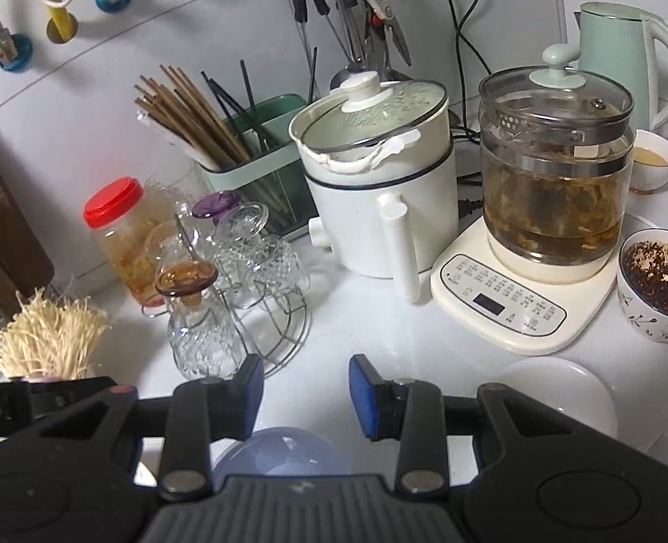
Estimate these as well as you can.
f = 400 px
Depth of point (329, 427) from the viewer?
35.4 centimetres.
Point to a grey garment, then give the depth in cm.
Not in frame.
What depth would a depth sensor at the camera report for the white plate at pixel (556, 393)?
29.1 centimetres.
